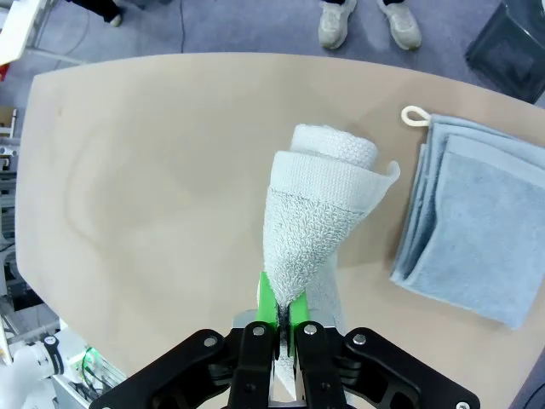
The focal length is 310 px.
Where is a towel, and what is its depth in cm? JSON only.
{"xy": [324, 187], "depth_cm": 11.4}
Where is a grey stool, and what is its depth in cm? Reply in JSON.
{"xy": [507, 50], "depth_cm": 71.0}
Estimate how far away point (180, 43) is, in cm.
150.0
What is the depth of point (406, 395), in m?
0.07
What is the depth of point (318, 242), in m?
0.12
